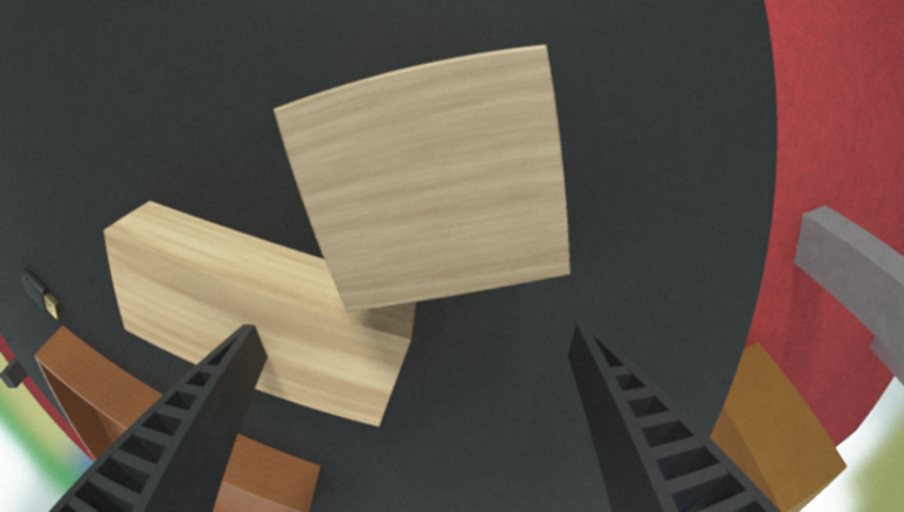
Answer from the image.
Question: Does the TCP fall short of the plug at pixel <49, 298> after 0.9 cm along its heading? Yes or no?
Answer: Yes.

Question: How far must the jaws travel forward to reach the level of the surface at <470, 483>? Give it in centimeters. Just the number.
Answer: 2.1

Question: Left/right offset of the block at pixel <267, 288> with respect to the end effector? Give it in centimeters. Just the number. Positive means right.
Answer: -3.7

Question: Is the tray at pixel <134, 398> to the gripper's left or to its right?
Answer: left

Question: Measure the sideways offset of the block at pixel <434, 178> from the jaws. Give it in centimeters. Just the number. Positive means right.
Answer: +0.8

Question: Quick sanity check: is the surface at <682, 276> closer than 20 cm to the end effector tips? Yes or no?
Answer: Yes.

Question: Am I to the right of the plug at pixel <49, 298>, meaning I should slide left? Yes or no?
Answer: Yes.

Question: What's the forward offset of the tray at pixel <134, 398> from the fingertips along the tool axis? Give it in centimeters. Just the number.
Answer: 1.3

